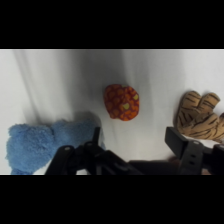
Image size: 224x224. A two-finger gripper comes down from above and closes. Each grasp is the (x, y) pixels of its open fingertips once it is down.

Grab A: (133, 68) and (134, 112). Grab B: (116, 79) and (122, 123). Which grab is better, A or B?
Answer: B

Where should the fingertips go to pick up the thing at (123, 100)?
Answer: [[110, 123], [134, 81]]

